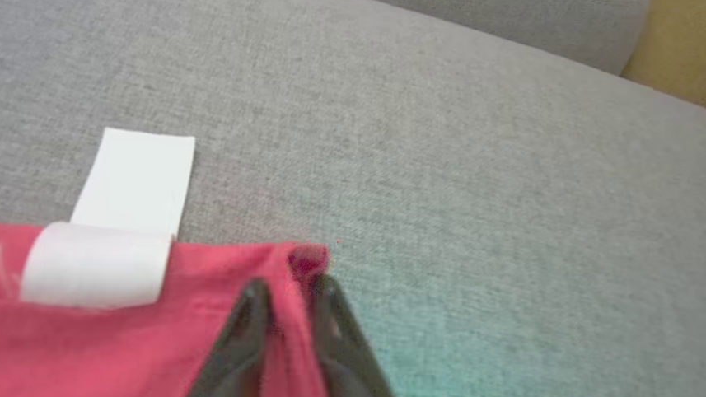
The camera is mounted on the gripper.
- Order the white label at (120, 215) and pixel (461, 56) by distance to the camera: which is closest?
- That would be the white label at (120, 215).
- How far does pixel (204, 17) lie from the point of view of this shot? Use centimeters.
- Its depth is about 14.9 cm.
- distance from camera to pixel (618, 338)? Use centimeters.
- Close to 12.6 cm.
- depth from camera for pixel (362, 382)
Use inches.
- Roughly 2.6 in.
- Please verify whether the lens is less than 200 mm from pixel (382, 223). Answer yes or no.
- yes
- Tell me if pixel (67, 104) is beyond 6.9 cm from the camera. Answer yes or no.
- yes
